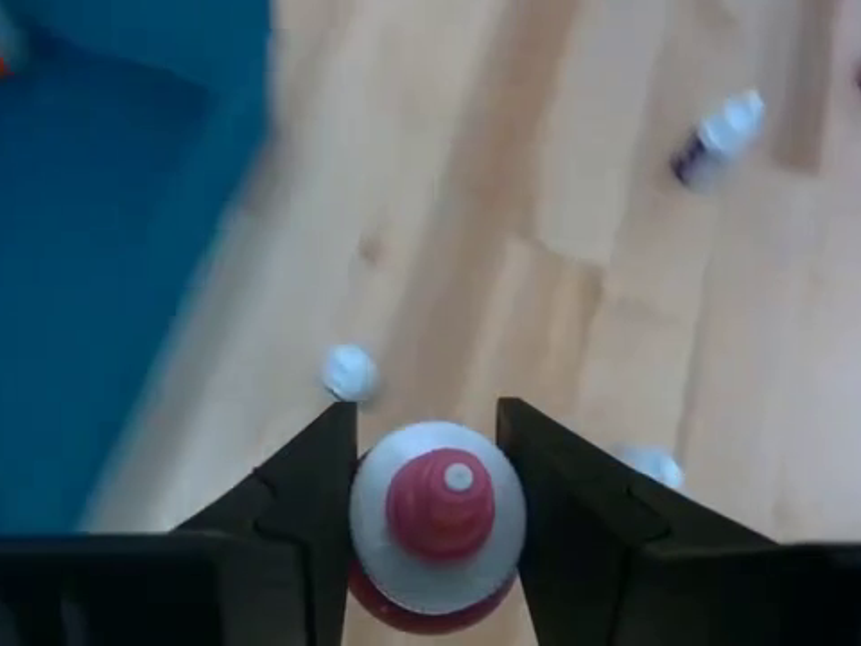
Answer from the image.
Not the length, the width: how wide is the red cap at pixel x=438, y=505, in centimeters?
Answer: 1.5 centimeters
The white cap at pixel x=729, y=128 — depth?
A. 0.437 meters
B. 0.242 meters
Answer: B
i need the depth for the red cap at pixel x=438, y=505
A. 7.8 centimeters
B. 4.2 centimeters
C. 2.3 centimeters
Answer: A
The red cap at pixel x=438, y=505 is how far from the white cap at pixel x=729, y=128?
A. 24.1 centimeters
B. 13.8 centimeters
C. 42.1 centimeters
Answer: A
